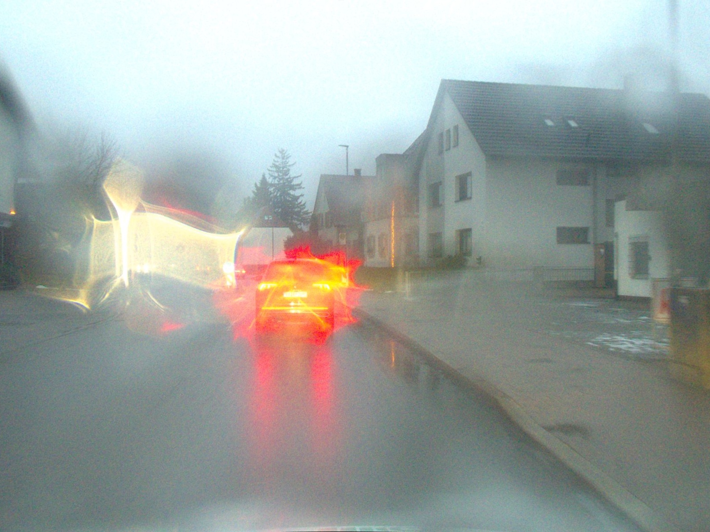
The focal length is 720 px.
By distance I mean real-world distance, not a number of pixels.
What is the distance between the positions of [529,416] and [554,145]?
101 ft

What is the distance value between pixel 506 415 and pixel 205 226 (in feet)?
107

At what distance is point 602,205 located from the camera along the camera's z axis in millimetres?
36101

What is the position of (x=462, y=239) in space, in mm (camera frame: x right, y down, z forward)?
(5901, -1379, 39472)

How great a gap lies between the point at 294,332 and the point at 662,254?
15.5 meters

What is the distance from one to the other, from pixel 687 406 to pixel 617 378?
1.58 meters

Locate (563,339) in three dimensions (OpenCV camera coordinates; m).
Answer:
(3.88, 1.30, 13.42)

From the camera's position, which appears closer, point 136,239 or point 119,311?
point 119,311

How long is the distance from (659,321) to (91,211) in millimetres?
48127

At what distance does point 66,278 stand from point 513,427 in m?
37.7

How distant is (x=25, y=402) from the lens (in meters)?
8.00

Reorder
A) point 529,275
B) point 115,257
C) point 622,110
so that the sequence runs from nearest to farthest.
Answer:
point 529,275 → point 622,110 → point 115,257

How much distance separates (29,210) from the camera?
5016 cm

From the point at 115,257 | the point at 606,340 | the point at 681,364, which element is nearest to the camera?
the point at 681,364

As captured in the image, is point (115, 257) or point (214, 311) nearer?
point (214, 311)

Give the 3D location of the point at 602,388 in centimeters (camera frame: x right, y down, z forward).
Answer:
(280, 132, 816)

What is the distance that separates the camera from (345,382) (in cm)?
936

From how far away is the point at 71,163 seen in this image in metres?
50.4

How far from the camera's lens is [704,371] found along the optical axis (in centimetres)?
815

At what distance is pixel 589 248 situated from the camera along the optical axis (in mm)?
36668

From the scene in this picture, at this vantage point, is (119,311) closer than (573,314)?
No

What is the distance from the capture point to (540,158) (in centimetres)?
3552

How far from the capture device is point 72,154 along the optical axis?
5021 cm
